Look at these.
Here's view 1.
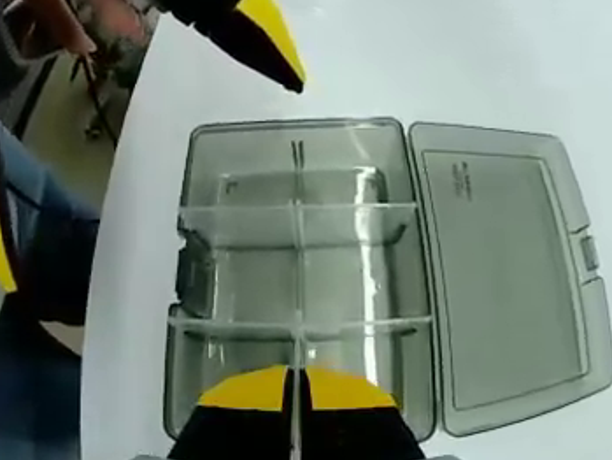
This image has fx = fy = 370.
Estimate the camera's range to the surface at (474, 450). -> 16.6 cm
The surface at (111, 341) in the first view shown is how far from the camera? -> 19.6 cm
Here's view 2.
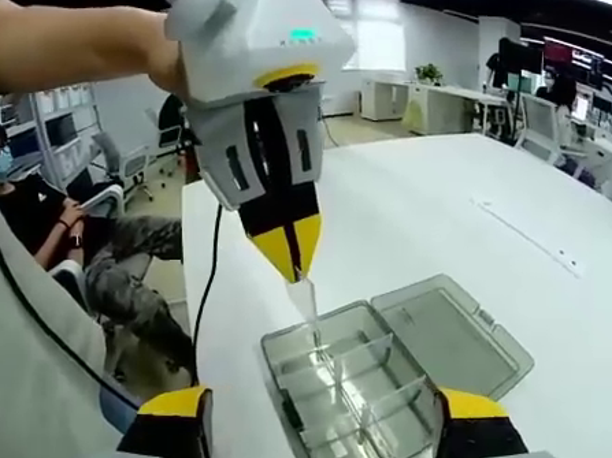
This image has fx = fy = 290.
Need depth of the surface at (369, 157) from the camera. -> 80.4 cm
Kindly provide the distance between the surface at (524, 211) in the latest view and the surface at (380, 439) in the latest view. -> 56.8 cm
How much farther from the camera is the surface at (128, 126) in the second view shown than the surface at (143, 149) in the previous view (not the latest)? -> 306.8 cm
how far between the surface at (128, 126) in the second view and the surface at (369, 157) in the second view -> 387.8 cm
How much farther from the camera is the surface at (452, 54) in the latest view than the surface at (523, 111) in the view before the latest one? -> 415.9 cm
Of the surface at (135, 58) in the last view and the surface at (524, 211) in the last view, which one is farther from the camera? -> the surface at (524, 211) in the last view
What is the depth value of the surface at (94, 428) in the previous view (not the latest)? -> 17.4 cm
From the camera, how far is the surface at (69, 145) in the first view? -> 118.0 cm
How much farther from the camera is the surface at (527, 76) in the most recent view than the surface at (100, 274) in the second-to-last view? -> 242.3 cm
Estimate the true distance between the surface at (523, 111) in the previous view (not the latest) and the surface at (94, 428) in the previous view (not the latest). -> 38.0 cm
